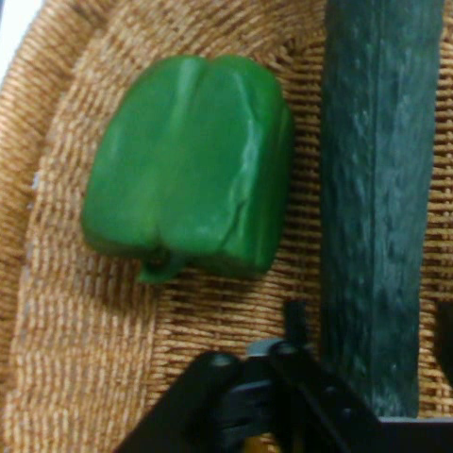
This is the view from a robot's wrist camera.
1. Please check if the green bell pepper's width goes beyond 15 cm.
No
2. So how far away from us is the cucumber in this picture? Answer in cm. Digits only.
18
